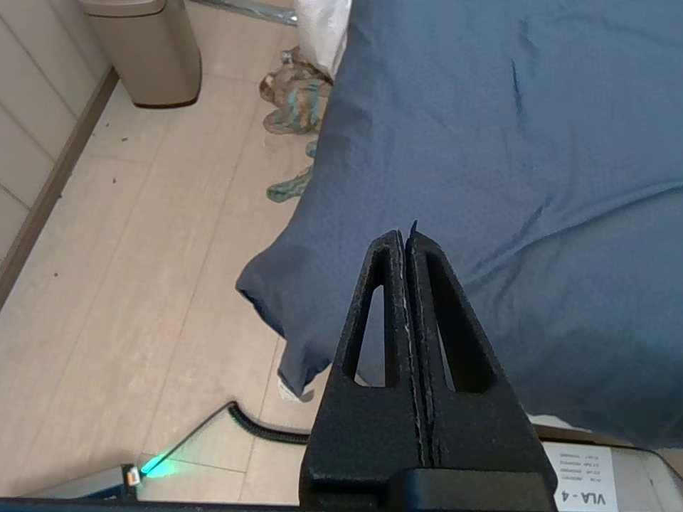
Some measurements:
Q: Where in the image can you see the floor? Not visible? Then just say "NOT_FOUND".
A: <120, 284>
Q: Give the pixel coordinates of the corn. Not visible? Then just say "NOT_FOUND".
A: NOT_FOUND
